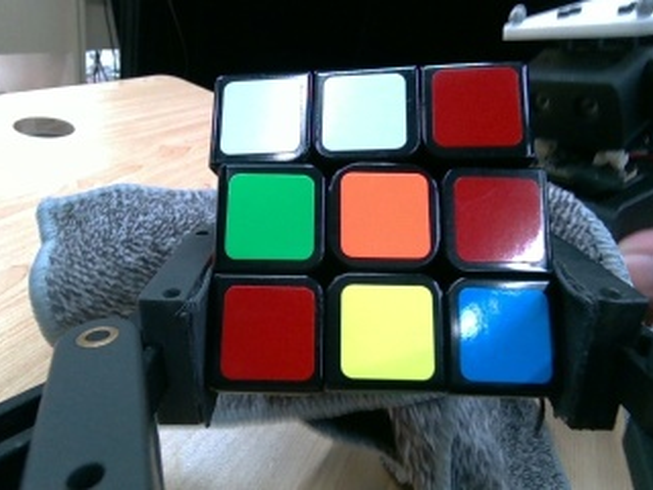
The nearer to the camera, of the spot at pixel (84,376) and the spot at pixel (400,299), is the spot at pixel (84,376).
In camera coordinates, the glossy plastic puzzle cube at (382,227) has a depth of 3.3 inches.
The spot at pixel (445,356) lies at roughly 3.2 inches from the camera.
The spot at pixel (407,276) sits 3.2 inches from the camera.
The distance from the camera to the spot at pixel (472,188) is 3.3 inches.
From where the picture was taken, the spot at pixel (298,117) is about 3.4 inches away.
